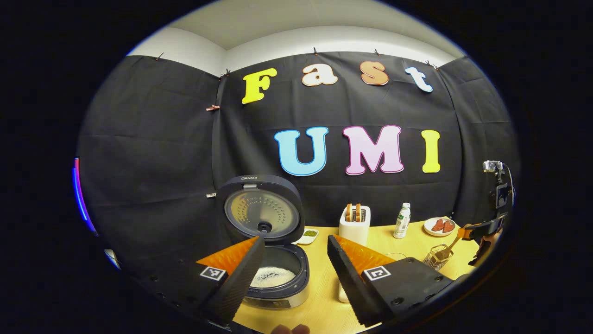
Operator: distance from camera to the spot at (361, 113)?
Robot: Roughly 76.3 cm.
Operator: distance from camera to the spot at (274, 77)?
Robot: Roughly 88.8 cm.
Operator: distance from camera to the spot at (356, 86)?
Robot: Roughly 75.2 cm.
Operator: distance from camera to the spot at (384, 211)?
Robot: Roughly 73.2 cm.
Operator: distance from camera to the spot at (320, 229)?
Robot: Roughly 77.5 cm.
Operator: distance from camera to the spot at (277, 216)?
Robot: Roughly 39.3 cm.
